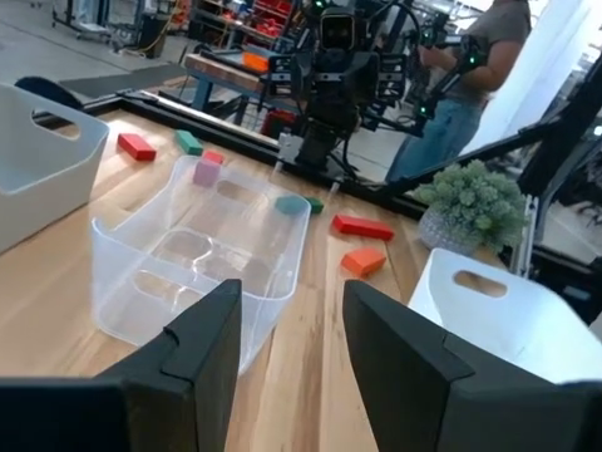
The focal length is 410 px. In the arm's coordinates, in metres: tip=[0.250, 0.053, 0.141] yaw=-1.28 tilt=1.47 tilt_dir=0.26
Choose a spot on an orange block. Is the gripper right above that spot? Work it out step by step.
Orange block: pixel (364, 261)
Spot straight below the gripper: below the picture
Error right in the picture ≈ 0.160 m
Error up in the picture ≈ 0.330 m
Picture right, in the arm's axes = (cos(yaw), sin(yaw)) = (cos(-1.28), sin(-1.28)) = (0.287, -0.958)
Picture up, in the arm's axes = (-sin(yaw), cos(yaw)) = (0.958, 0.287)
Move = error right * picture right + error up * picture up = 0.160 * (0.287, -0.958) + 0.330 * (0.958, 0.287) = (0.362, -0.059) m
Target = tip + move = (0.250, 0.053) + (0.362, -0.059) = (0.612, -0.006) m
Distance to move = sqrt(0.362^2 + (-0.059)^2) = 0.367 m
Lined up (within 0.02 m)? 0.367 >= 0.02, so no
